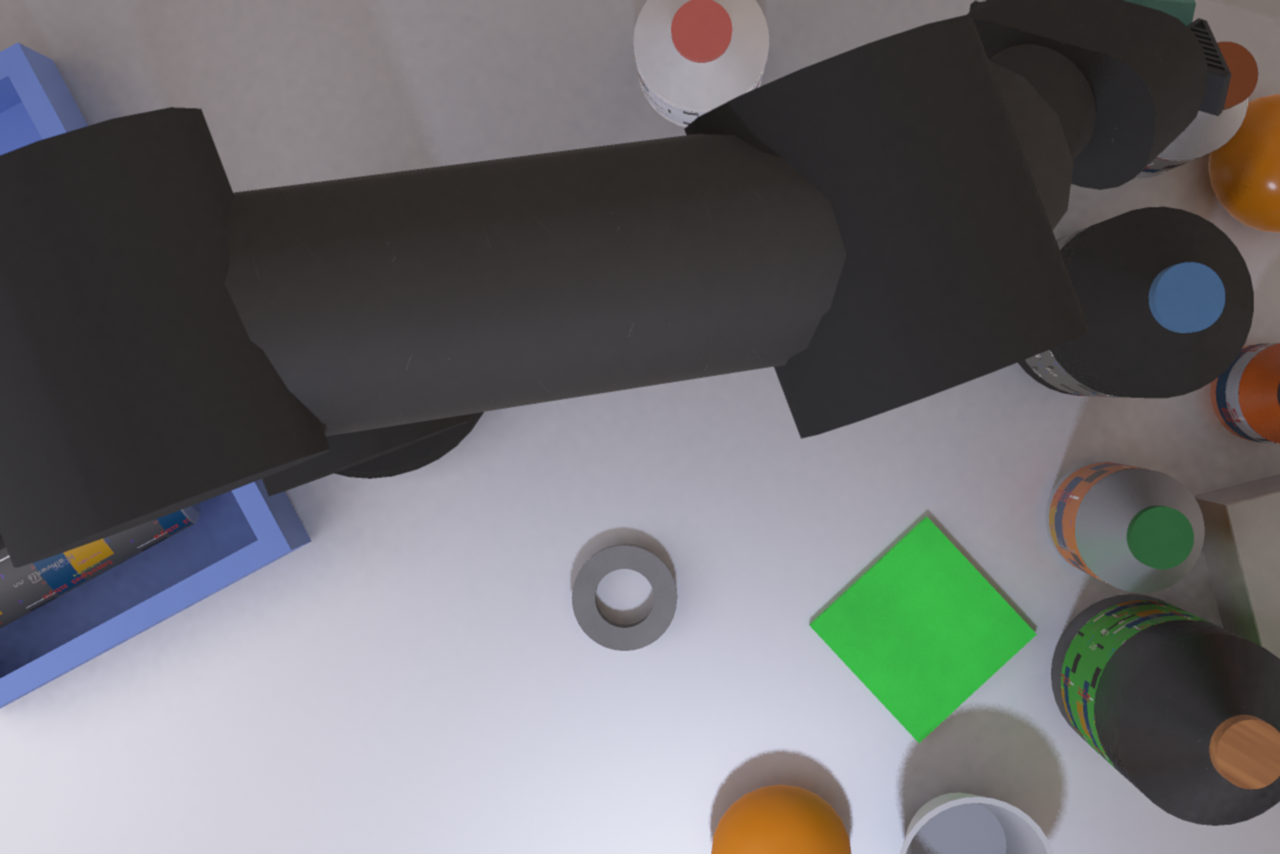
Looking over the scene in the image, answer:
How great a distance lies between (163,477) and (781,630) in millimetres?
721

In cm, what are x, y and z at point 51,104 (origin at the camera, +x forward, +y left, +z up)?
(138.0, 30.6, 16.8)

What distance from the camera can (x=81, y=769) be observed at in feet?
4.79

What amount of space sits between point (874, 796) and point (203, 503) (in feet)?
1.32

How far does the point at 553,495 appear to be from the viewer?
1453 mm

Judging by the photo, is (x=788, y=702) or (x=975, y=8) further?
(x=788, y=702)

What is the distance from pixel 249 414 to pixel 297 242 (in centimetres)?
5.7

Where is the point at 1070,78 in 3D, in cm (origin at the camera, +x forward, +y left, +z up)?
(97.9, -15.9, 12.9)

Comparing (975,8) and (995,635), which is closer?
(975,8)

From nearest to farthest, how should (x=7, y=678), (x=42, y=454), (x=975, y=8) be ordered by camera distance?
(x=42, y=454) < (x=975, y=8) < (x=7, y=678)

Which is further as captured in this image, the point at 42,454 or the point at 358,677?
the point at 358,677

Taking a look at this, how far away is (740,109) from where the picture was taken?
86.1cm

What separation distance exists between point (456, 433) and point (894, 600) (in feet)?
0.83

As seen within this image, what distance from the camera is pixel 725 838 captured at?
1.40m

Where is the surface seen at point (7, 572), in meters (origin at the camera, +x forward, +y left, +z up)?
(1.393, 0.332, -0.076)

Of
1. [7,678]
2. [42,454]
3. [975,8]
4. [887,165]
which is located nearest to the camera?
[42,454]

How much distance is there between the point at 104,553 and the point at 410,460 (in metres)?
0.17

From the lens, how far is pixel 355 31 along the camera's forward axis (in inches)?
57.12

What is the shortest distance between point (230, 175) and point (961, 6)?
41.0 cm

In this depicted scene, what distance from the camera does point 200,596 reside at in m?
1.38

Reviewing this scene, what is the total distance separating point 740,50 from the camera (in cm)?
132.1

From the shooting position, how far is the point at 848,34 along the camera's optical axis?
144.6 centimetres

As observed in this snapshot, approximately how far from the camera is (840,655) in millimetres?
1443
